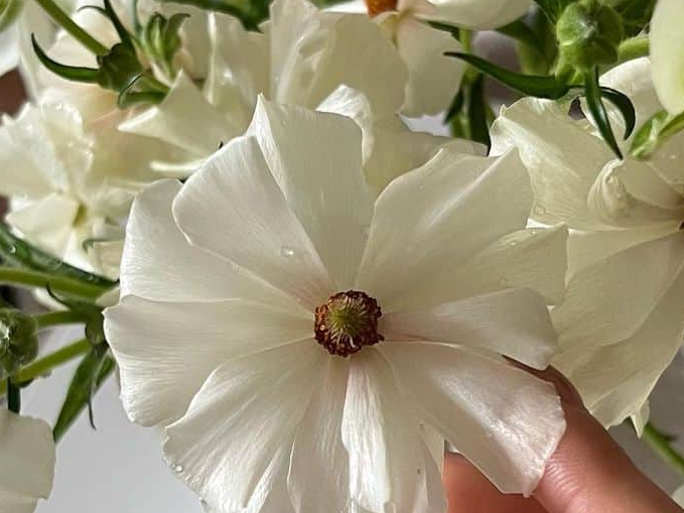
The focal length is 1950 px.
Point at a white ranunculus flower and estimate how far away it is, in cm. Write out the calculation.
Location: (338, 337)
Edges: (126, 267), (562, 422)
Apparent size = √((562 - 126)² + (422 - 267)²) = 463 px
Physical size ≈ 6.2 cm
Depth = focal length × physical size / apparent size = 1950 × 6.2 / 463 = 26.1 cm
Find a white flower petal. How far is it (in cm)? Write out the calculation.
Location: (483, 408)
Edges: (383, 342), (549, 458)
Apparent size = √((549 - 383)² + (458 - 342)²) = 203 px
Physical size ≈ 2.7 cm
Depth = focal length × physical size / apparent size = 1950 × 2.7 / 203 = 25.9 cm
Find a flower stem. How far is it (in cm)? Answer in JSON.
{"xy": [18, 377], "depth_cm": 28.5}
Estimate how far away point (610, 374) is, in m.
0.269
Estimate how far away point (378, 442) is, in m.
0.260
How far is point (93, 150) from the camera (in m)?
0.310
